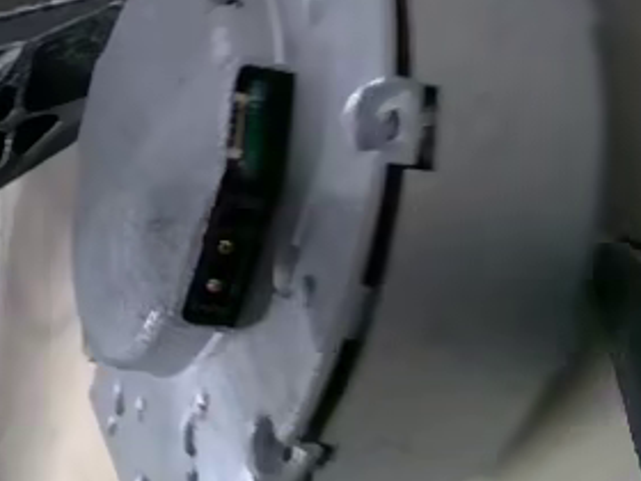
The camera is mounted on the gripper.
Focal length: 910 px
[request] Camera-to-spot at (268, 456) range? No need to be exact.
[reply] about 4 in
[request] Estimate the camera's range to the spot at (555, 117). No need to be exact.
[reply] about 4 in
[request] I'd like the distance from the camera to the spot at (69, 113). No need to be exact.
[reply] about 6 in
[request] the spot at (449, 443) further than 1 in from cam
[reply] yep
